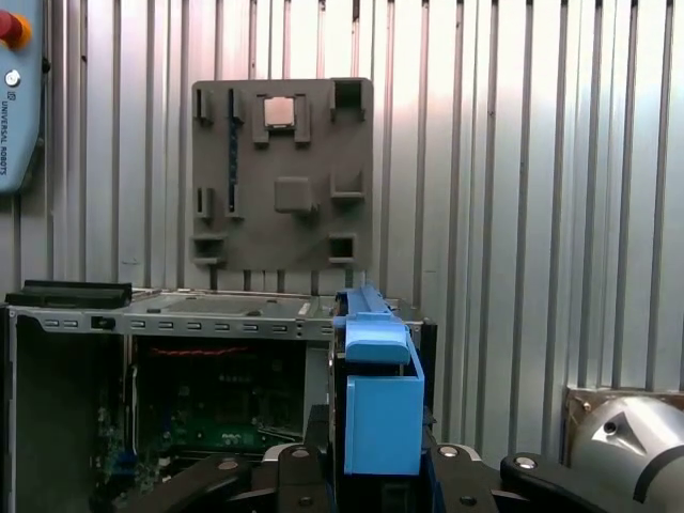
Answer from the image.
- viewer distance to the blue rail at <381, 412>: 113 mm
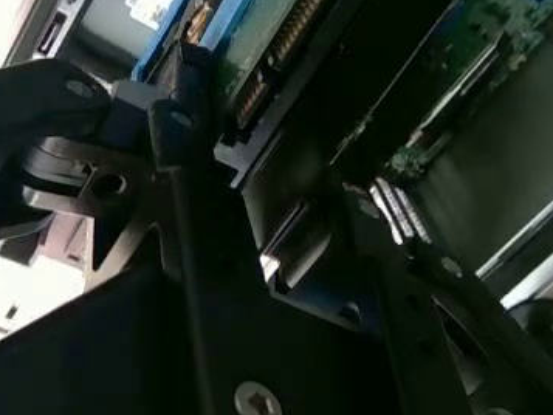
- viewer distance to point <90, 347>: 69 mm
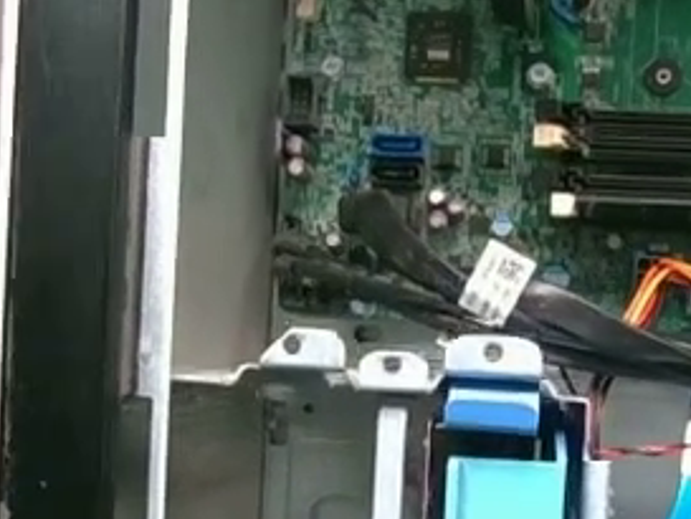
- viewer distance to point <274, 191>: 329 mm
